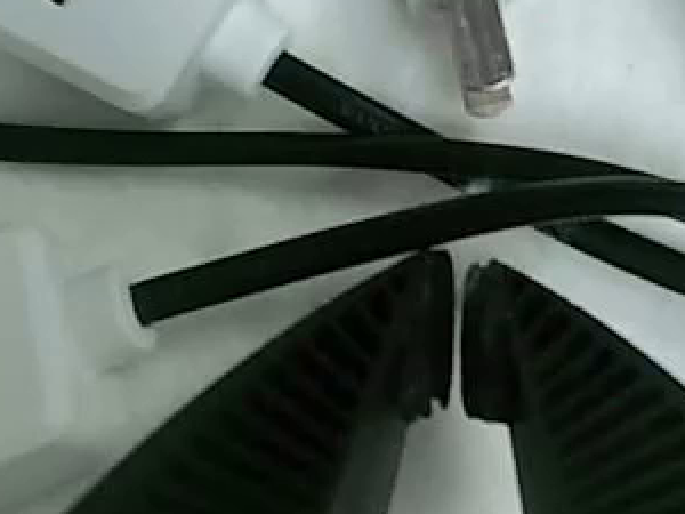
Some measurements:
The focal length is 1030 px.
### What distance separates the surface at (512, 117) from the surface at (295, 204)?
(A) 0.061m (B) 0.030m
B

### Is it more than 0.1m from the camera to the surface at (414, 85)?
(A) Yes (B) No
A

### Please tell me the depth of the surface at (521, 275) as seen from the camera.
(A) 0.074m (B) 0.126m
B

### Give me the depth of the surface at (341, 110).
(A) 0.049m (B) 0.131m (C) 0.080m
B

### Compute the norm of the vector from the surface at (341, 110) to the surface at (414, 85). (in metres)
0.011m

